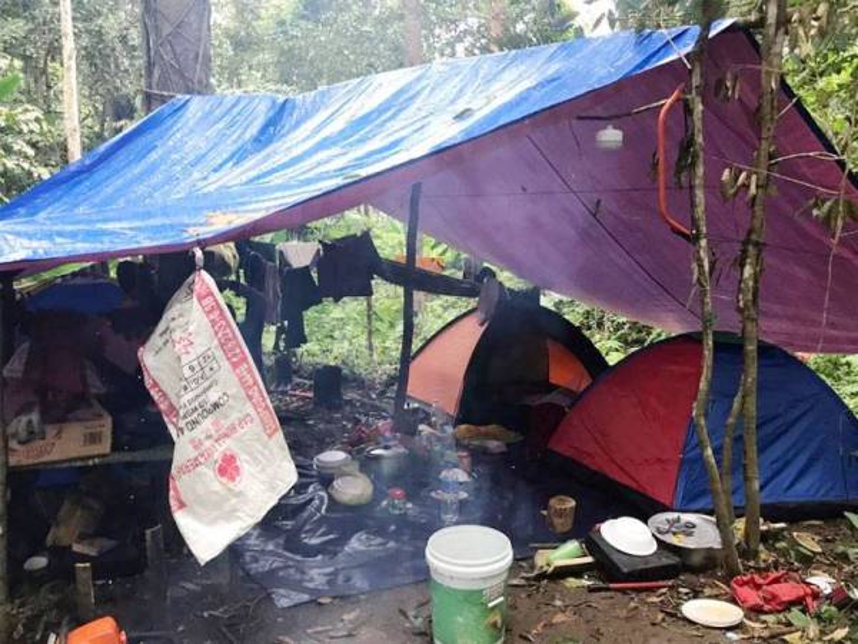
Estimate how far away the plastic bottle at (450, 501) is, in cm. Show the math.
Endpoints: (443, 481), (452, 525)
Physical size ≈ 28.8 cm
Size in the image = √((452 − 443)² + (525 − 481)²) = 45 px
Focal length ≈ 690 px
Depth = focal length × physical size ÷ size in the image = 690 × 28.8 ÷ 45 = 441.6 cm
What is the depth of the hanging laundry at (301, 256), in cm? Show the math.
Endpoints: (277, 247), (320, 247)
Physical size ≈ 37.3 cm
Size in the image = 320 − 277 = 43 px
Depth = focal length × physical size ÷ size in the image = 690 × 37.3 ÷ 43 = 598.5 cm
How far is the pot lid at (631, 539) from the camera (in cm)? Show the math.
Endpoints: (598, 527), (657, 543)
Physical size ≈ 32.7 cm
Size in the image = √((657 − 598)² + (543 − 527)²) = 61 px
Depth = focal length × physical size ÷ size in the image = 690 × 32.7 ÷ 61 = 369.9 cm
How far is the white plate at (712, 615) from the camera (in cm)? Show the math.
Endpoints: (680, 608), (744, 617)
Physical size ≈ 30.5 cm
Size in the image = √((744 − 680)² + (617 − 608)²) = 65 px
Depth = focal length × physical size ÷ size in the image = 690 × 30.5 ÷ 65 = 323.8 cm
